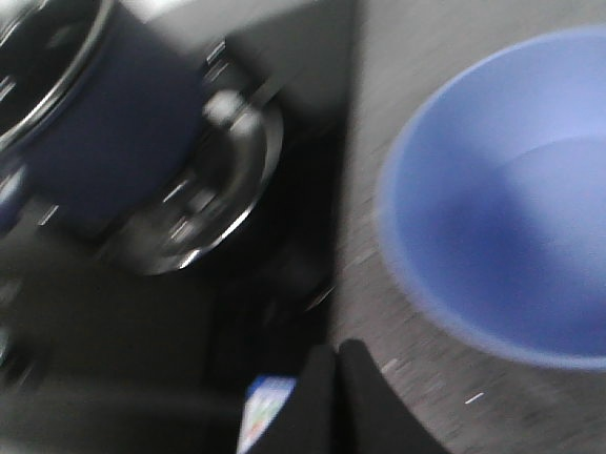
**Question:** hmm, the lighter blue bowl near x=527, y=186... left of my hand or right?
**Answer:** Right, I think.

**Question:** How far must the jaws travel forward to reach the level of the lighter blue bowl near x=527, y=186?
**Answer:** Close to 0.164 m.

